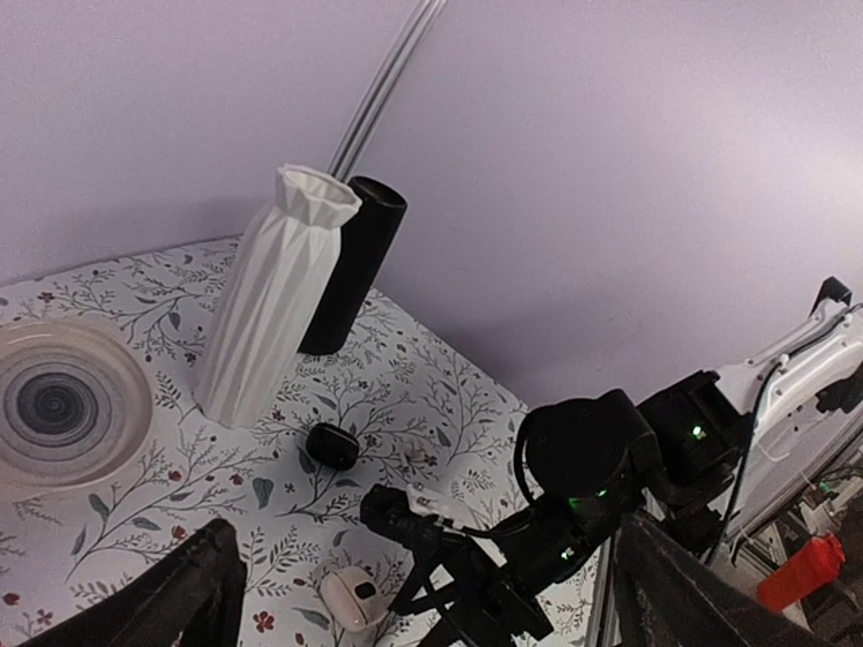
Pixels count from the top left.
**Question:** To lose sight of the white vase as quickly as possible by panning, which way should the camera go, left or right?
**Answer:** right

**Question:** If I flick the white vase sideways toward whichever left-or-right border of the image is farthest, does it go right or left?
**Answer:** right

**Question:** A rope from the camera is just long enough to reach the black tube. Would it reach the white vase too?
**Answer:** yes

